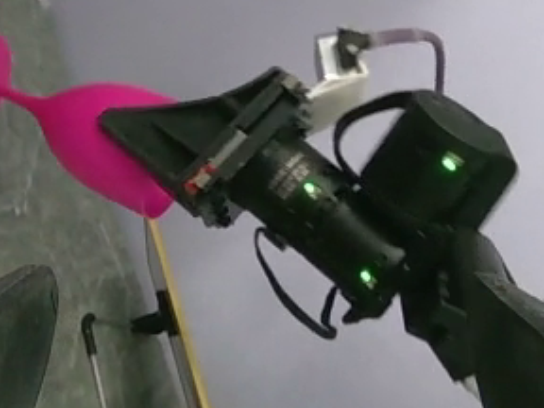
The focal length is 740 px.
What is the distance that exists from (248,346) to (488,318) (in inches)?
32.66

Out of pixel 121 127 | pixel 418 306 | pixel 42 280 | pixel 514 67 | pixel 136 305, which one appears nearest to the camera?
pixel 42 280

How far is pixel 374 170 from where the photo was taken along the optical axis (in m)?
0.416

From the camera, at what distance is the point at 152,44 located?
1.032 meters

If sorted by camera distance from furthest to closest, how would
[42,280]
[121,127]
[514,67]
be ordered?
[514,67] > [121,127] > [42,280]

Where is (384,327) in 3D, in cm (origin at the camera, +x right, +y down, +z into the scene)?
(13.4, 14.8, 89.0)

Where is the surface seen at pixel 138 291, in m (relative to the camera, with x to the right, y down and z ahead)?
(-0.172, 0.113, 0.954)

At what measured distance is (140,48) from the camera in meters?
1.039

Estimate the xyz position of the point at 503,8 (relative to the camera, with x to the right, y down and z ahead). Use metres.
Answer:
(0.275, -0.233, 0.877)

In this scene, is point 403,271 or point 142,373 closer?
point 403,271

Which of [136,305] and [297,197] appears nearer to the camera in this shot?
[297,197]

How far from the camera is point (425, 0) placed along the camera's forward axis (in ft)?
2.972

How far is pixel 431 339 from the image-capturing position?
0.429 meters

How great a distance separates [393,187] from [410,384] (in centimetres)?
52.5

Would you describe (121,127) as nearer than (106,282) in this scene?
Yes

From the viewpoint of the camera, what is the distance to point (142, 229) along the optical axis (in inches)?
40.52

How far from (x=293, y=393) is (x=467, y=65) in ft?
1.489

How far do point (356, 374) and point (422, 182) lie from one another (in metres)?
0.542

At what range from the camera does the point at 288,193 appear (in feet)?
1.439

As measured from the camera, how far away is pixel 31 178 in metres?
0.846

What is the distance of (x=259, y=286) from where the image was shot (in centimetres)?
94.6

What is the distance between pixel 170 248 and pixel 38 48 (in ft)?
1.064

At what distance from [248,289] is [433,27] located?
400 mm
